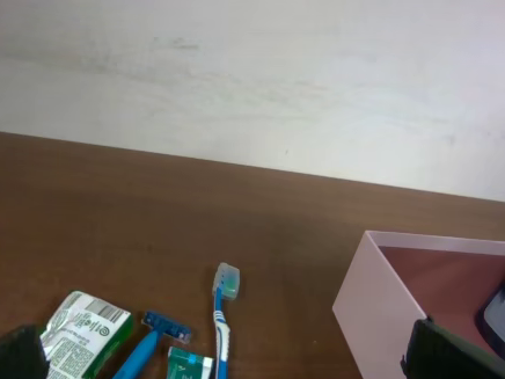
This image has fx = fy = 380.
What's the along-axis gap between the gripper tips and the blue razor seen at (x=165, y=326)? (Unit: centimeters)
Around 15.7 centimeters to go.
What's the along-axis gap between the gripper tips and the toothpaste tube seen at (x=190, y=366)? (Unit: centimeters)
Around 12.3 centimeters to go.
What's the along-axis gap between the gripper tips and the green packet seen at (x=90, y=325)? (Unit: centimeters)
Around 12.8 centimeters to go.
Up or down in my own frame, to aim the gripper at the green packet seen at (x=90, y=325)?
Move the gripper down.
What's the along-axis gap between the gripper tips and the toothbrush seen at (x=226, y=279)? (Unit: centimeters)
Around 22.0 centimeters to go.
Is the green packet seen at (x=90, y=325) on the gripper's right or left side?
From what I can see, left.
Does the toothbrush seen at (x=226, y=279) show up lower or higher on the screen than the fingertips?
In the photo, the toothbrush seen at (x=226, y=279) appears higher than the fingertips.
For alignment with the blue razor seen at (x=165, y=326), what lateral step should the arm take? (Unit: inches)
About 2.0 inches left.
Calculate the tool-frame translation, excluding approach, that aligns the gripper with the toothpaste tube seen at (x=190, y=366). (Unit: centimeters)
You'd move 2.8 centimeters left and 14.9 centimeters down.
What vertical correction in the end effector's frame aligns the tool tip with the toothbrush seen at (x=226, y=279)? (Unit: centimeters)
Shift 14.4 centimeters down.
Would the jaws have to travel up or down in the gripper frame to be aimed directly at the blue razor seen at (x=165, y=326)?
You'd move down.
